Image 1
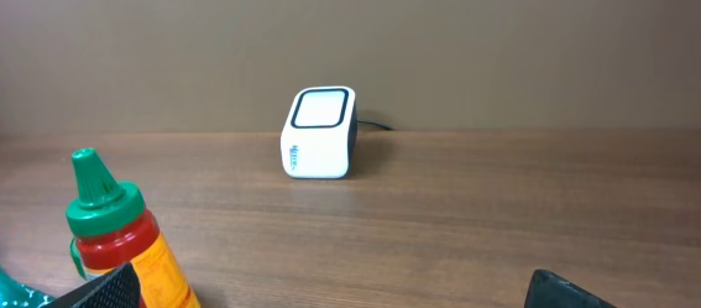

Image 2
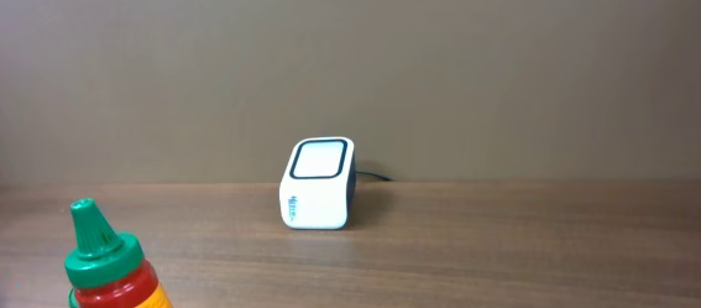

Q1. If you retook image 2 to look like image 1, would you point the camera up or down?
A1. down

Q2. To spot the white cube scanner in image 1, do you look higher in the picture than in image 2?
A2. yes

